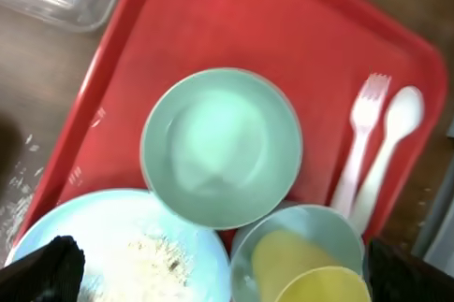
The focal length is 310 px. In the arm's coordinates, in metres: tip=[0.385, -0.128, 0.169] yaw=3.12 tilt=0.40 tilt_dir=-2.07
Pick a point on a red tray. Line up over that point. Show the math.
Red tray: at (284, 26)
Spot straight below the gripper: (184, 162)
Gap right in the image ≈ 0.086 m
Gap up in the image ≈ 0.120 m
Image right, in the arm's axes = (cos(yaw), sin(yaw)) = (cos(3.12), sin(3.12)) = (-1.000, 0.022)
Image up, in the arm's axes = (-sin(yaw), cos(yaw)) = (-0.022, -1.000)
Move = gap right · image right + gap up · image up = 0.086 · (-1.000, 0.022) + 0.120 · (-0.022, -1.000) = (-0.089, -0.118) m
Target = tip + move = (0.385, -0.128) + (-0.089, -0.118) = (0.296, -0.246) m
Length of the move = √((-0.089)² + (-0.118)²) = 0.148 m
Lined up before the move (within 0.02 m)? 0.148 ≥ 0.02, so no
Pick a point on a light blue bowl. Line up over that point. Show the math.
Light blue bowl: at (101, 218)
Spot straight below the gripper: (184, 162)
Gap right in the image ≈ -0.070 m
Gap up in the image ≈ -0.046 m
Image right, in the arm's axes = (cos(yaw), sin(yaw)) = (cos(3.12), sin(3.12)) = (-1.000, 0.022)
Image up, in the arm's axes = (-sin(yaw), cos(yaw)) = (-0.022, -1.000)
Move = gap right · image right + gap up · image up = -0.070 · (-1.000, 0.022) + (-0.046) · (-0.022, -1.000) = (0.071, 0.044) m
Target = tip + move = (0.385, -0.128) + (0.071, 0.044) = (0.456, -0.084) m
Length of the move = √(0.071² + 0.044²) = 0.084 m
Lined up before the move (within 0.02 m)? 0.084 ≥ 0.02, so no
